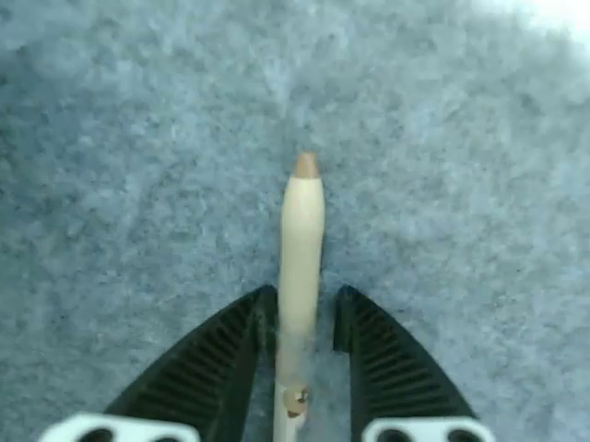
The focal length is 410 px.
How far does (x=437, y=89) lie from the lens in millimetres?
97

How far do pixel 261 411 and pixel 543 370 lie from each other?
0.091m

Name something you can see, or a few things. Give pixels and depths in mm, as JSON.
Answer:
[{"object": "pencil", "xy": [303, 231], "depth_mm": 99}]

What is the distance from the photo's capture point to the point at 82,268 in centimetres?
11.8

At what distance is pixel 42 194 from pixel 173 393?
6.4cm

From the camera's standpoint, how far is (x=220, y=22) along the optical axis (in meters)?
0.092

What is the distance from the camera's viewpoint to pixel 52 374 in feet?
0.438

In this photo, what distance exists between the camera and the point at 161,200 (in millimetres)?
109

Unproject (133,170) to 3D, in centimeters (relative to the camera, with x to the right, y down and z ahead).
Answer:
(-4.4, -1.3, 10.6)

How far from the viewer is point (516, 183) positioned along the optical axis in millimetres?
105

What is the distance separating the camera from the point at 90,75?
9.7 cm

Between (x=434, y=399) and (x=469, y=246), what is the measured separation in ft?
0.145

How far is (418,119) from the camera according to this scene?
9.9 cm

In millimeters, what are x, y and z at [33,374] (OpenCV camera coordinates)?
(-88, 49, 134)

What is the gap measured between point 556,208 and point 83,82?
0.396 feet

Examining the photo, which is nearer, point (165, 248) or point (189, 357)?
point (189, 357)
